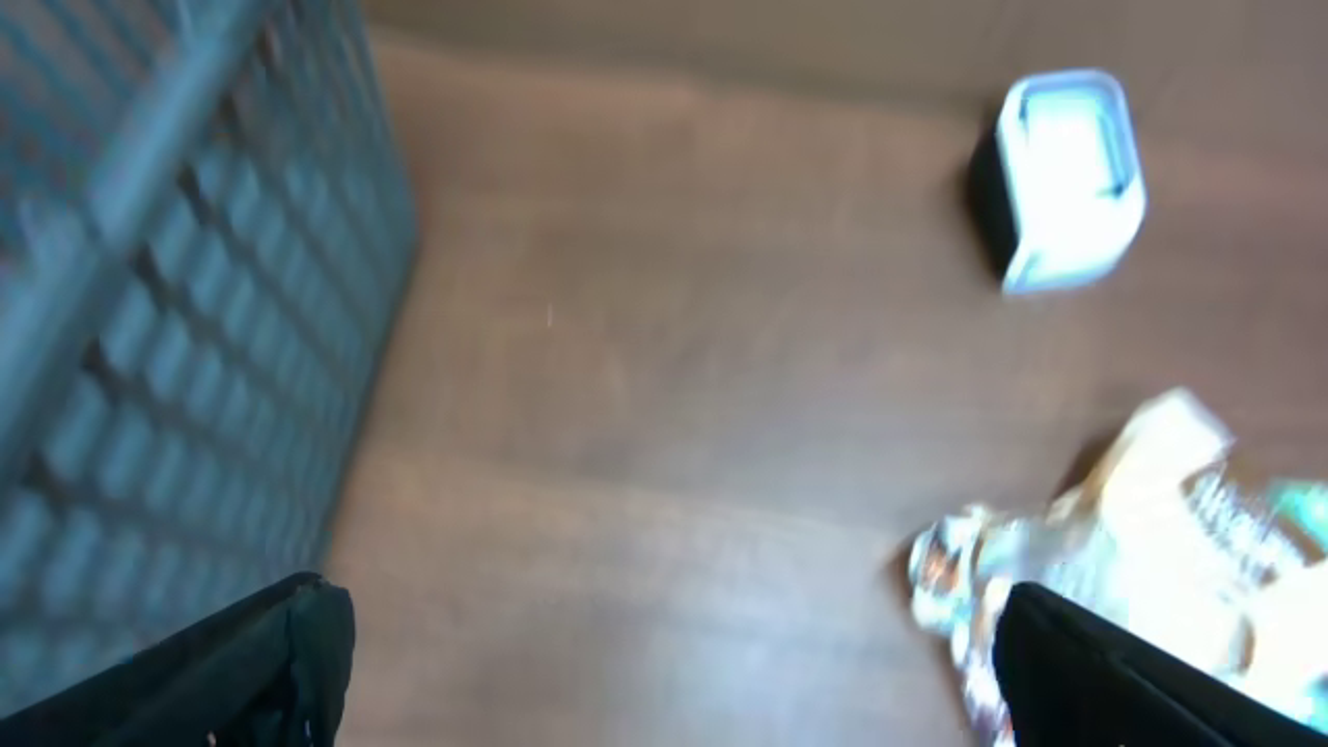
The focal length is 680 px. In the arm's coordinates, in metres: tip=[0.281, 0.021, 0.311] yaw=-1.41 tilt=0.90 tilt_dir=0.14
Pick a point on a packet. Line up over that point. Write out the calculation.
Packet: at (1177, 546)
Where the gripper would land: (645, 673)
Gap right in the picture ≈ 0.287 m
Gap up in the picture ≈ 0.063 m
Picture right, in the arm's axes = (cos(yaw), sin(yaw)) = (cos(-1.41), sin(-1.41)) = (0.160, -0.987)
Picture up, in the arm's axes = (-sin(yaw), cos(yaw)) = (0.987, 0.160)
Move = gap right × picture right + gap up × picture up = 0.287 × (0.160, -0.987) + 0.063 × (0.987, 0.160) = (0.108, -0.273) m
New position = tip + move = (0.281, 0.021) + (0.108, -0.273) = (0.389, -0.252) m
Length of the move = √(0.108² + (-0.273)²) = 0.294 m
Lined up to begin with (within 0.02 m)? 0.294 ≥ 0.02, so no
